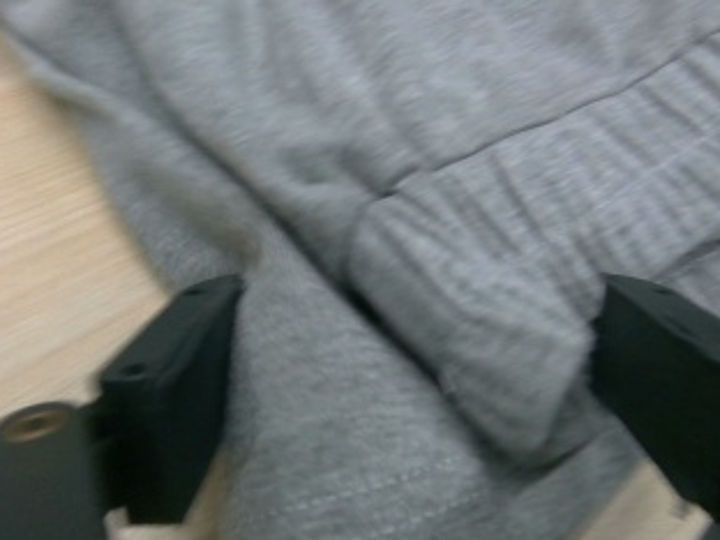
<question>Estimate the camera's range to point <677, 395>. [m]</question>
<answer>0.072 m</answer>
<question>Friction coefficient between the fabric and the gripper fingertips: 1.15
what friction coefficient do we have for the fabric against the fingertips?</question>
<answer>1.15</answer>
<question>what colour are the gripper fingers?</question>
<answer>Black</answer>
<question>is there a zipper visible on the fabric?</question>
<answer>No, there's no zipper visible on the fabric.</answer>
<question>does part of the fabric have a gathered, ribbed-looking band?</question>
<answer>Yes, there's a gathered band across part of the fabric.</answer>
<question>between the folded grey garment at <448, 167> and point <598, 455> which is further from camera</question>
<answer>the folded grey garment at <448, 167></answer>
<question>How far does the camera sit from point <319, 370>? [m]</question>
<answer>0.087 m</answer>
